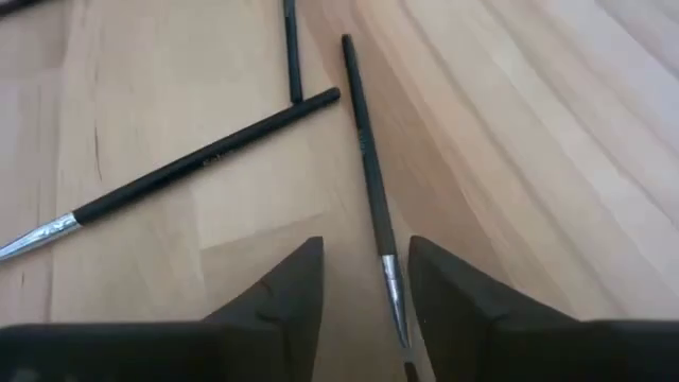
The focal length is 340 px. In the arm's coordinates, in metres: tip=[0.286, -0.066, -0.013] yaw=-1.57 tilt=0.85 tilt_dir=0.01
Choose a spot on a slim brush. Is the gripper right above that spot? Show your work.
Slim brush: pixel (370, 180)
Where the gripper would land: (368, 257)
Offset right in the image ≈ 0.002 m
Offset up in the image ≈ 0.028 m
Image right, in the arm's axes = (cos(yaw), sin(yaw)) = (cos(-1.57), sin(-1.57)) = (0.001, -1.000)
Image up, in the arm's axes = (-sin(yaw), cos(yaw)) = (1.000, 0.001)
Move = offset right × image right + offset up × image up = 0.002 × (0.001, -1.000) + 0.028 × (1.000, 0.001) = (0.028, -0.002) m
Goal = tip + move = (0.286, -0.066) + (0.028, -0.002) = (0.314, -0.068) m
Distance to move = √(0.028² + (-0.002)²) = 0.028 m
Lined up (within 0.02 m)? 0.028 ≥ 0.02, so no
